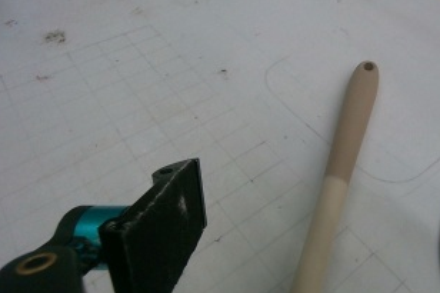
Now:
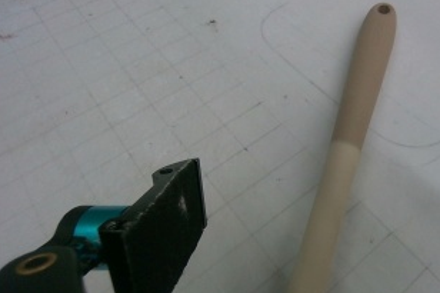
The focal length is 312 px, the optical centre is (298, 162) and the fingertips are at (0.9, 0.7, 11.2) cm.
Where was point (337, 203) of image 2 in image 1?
[331, 225]
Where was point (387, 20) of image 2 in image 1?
[371, 76]
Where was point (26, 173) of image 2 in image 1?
[60, 197]
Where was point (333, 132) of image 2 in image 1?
[326, 168]
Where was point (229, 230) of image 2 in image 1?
[237, 249]
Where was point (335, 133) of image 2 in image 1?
[327, 169]
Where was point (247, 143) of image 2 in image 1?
[253, 176]
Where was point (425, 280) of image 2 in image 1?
out of view
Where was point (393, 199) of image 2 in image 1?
[375, 225]
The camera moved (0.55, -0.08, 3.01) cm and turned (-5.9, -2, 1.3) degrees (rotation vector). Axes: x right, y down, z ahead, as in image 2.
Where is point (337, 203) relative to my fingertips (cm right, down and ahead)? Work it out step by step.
Same point in image 1: (331, 225)
Lens distortion: small, but the parallax is too slight for a reliable depth
Depth ≈ 13.0 cm
Right of the camera = (x − centre x) × depth ÷ focal length = (337 − 298) × 13.0 ÷ 312 = 1.6 cm
Down from the camera = (y − centre y) × depth ÷ focal length = (203 − 162) × 13.0 ÷ 312 = 1.7 cm
From the fingertips = (right, down, depth) − fingertips = (1.6, 1.7, 13.0) − (0.9, 0.7, 11.2) = (0.7, 1.0, 1.8) cm
Would the fingertips close on that exact spot? maybe
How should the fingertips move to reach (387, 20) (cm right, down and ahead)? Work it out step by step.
Same point in image 1: (371, 76)
Lens distortion: small, but the parallax is too slight for a reliable depth
Depth ≈ 18.8 cm
Right of the camera = (x − centre x) × depth ÷ focal length = (387 − 298) × 18.8 ÷ 312 = 5.4 cm
Down from the camera = (y − centre y) × depth ÷ focal length = (20 − 162) × 18.8 ÷ 312 = -8.6 cm
From the fingertips = (right, down, depth) − fingertips = (5.4, -8.6, 18.8) − (0.9, 0.7, 11.2) = (4.5, -9.3, 7.6) cm
Would the fingertips close on that exact spot? no
